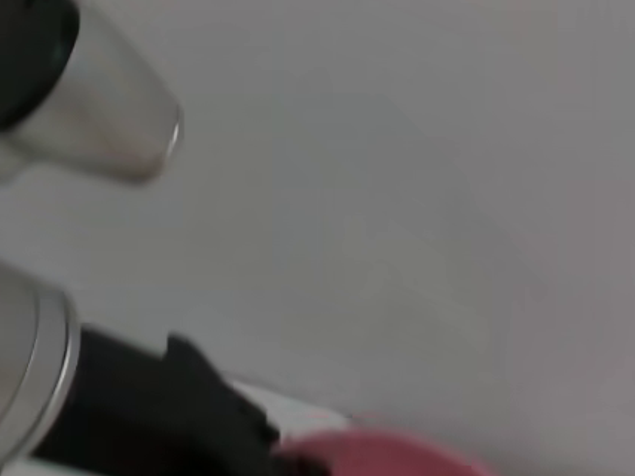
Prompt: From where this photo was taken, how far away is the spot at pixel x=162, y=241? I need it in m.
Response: 0.605 m

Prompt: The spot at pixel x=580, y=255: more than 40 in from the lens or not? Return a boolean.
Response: false

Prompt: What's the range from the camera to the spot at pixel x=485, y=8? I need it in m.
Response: 0.416 m

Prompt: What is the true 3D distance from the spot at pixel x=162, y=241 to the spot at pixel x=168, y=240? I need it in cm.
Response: 0.6 cm

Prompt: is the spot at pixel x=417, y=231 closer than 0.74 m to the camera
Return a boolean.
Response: true

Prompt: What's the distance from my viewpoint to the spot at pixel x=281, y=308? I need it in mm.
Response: 583 mm

